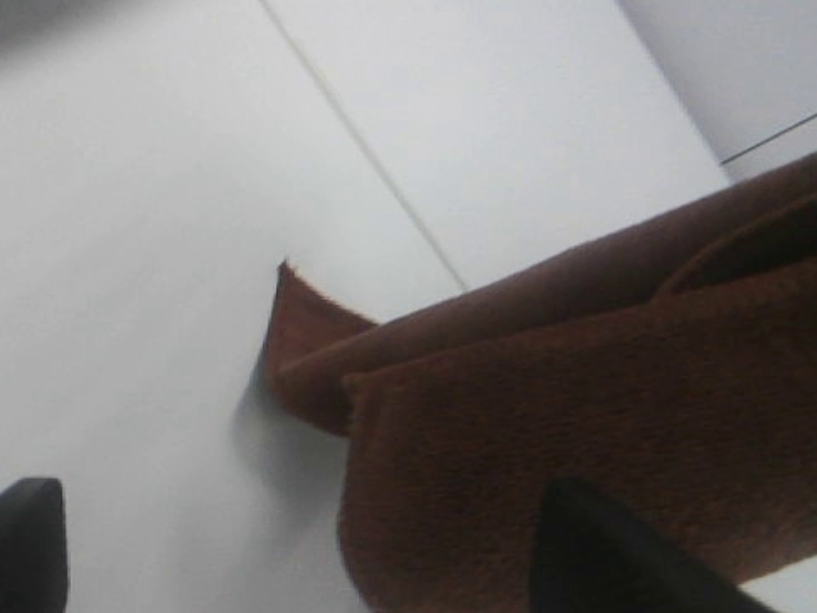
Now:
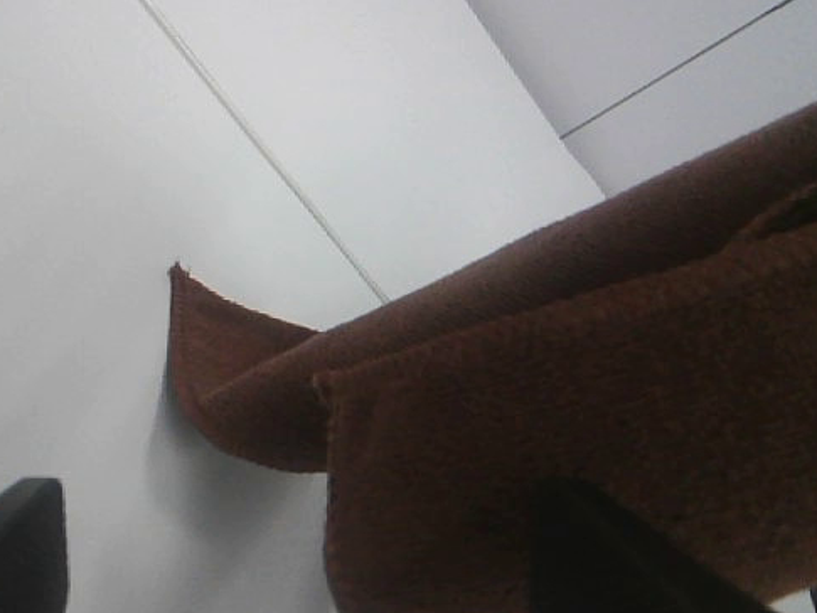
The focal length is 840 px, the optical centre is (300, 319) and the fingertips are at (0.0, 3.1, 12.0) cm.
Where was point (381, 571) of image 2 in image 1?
[379, 539]
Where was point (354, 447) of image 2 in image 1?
[366, 438]
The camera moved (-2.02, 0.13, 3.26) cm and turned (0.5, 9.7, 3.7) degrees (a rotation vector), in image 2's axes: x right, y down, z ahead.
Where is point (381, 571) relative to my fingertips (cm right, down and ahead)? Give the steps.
Same point in image 1: (379, 539)
Lens distortion: small
Without the rotation = (379, 539) rotated by (-0.5, -9.7, -3.7) degrees = (251, 545)
Disparity in x = 251 - 381 = -130 px
Pixels from centre = 251 - 300 = -49 px
Depth = (focal length * move right - pixels from centre * move ahead) / disparity = (840 * (-2.02) - (-49) * 3.26) / (-130) = (-1696.8 - (-159.74)) / (-130) = -1537.06 / (-130) = 11.8 cm
Right of the camera = (x - centre x) * depth / focal length = (381 - 300) * 11.8 / 840 = 1.1 cm
Down from the camera = (y - centre y) * depth / focal length = (571 - 319) * 11.8 / 840 = 3.5 cm
Offset = (right, down, depth) - fingertips = (1.1, 3.5, 11.8) - (0.0, 3.1, 12.0) = (1.1, 0.4, -0.2) cm
If I closed now, would that point be between the fingertips? yes
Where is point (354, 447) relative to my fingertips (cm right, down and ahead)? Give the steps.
Same point in image 1: (366, 438)
Lens distortion: small
Without the rotation = (366, 438) rotated by (-0.5, -9.7, -3.7) degrees = (231, 446)
Disparity in x = 231 - 354 = -123 px
Pixels from centre = 231 - 300 = -69 px
Depth = (focal length * move right - pixels from centre * move ahead) / disparity = (840 * (-2.02) - (-69) * 3.26) / (-123) = (-1696.8 - (-224.94)) / (-123) = -1471.86 / (-123) = 12.0 cm
Right of the camera = (x - centre x) * depth / focal length = (354 - 300) * 12.0 / 840 = 0.8 cm
Down from the camera = (y - centre y) * depth / focal length = (447 - 319) * 12.0 / 840 = 1.8 cm
Offset = (right, down, depth) - fingertips = (0.8, 1.8, 12.0) - (0.0, 3.1, 12.0) = (0.8, -1.3, 0.0) cm
If I closed now, would that point be between the fingertips? maybe
